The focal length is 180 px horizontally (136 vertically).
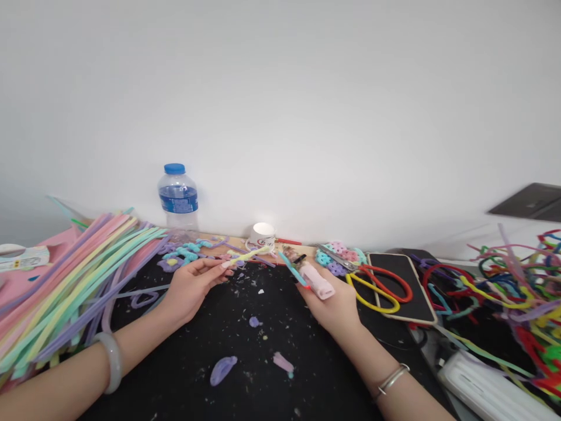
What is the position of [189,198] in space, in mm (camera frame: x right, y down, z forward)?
(-169, -31, 323)

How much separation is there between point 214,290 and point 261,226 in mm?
182

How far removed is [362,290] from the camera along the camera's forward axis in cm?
39.1

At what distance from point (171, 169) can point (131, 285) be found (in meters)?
0.27

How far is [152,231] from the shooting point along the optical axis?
383 mm

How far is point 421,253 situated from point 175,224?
1.878 ft

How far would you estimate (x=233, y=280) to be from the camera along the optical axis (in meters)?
0.34

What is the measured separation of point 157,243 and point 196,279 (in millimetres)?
188

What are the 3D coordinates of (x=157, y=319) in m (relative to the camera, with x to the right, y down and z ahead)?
(-0.151, 0.177, 0.208)

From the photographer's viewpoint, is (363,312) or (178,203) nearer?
(178,203)

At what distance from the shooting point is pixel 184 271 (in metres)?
0.27

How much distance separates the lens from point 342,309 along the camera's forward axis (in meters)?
0.26

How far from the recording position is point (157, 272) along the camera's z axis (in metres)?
0.32

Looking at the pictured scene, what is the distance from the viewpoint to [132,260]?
319 mm

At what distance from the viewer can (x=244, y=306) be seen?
30.0cm

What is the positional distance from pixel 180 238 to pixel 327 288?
0.34 meters

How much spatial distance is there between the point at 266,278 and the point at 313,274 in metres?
0.14

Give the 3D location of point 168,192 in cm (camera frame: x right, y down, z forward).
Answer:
(-22.0, -4.8, 33.8)

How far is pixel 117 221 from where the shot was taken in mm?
344
